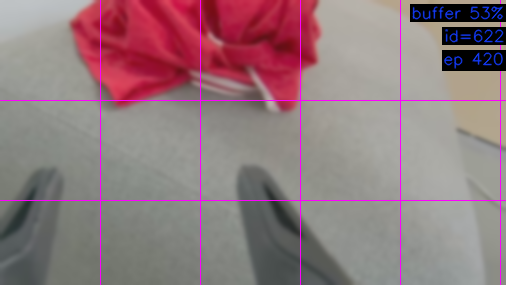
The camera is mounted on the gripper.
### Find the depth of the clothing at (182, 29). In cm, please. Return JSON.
{"estimate_cm": 40.0}

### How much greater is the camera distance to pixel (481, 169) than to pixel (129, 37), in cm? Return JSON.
{"estimate_cm": 107.9}

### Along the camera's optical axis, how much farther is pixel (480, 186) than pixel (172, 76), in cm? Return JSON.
{"estimate_cm": 92.9}

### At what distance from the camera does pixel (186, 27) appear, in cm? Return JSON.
{"estimate_cm": 39.8}

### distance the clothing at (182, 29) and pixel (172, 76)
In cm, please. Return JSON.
{"estimate_cm": 4.9}

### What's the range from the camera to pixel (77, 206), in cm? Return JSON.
{"estimate_cm": 36.0}

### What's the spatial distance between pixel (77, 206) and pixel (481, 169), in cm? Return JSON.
{"estimate_cm": 139.2}

